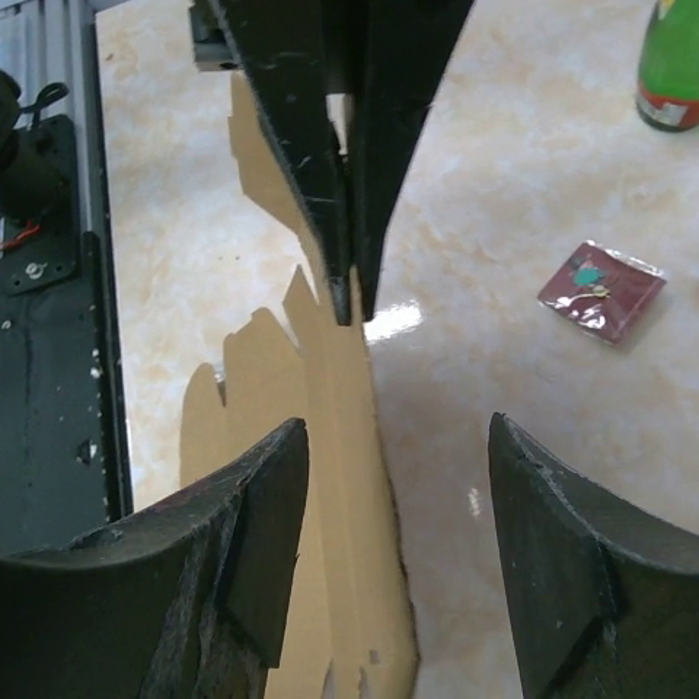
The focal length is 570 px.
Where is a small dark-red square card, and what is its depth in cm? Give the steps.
Position in the image: (602, 287)
Edges: (563, 264), (641, 311)
Span in pixels = √((641 - 563)² + (311 - 264)²) = 91 px
True span ≈ 6.8 cm
Distance = focal length · true span / span in pixels = 570 · 6.8 / 91 = 42.6 cm
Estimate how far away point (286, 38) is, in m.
0.117
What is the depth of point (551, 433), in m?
0.388
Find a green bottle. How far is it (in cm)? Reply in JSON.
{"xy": [690, 57], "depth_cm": 39.0}
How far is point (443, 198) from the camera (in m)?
0.471
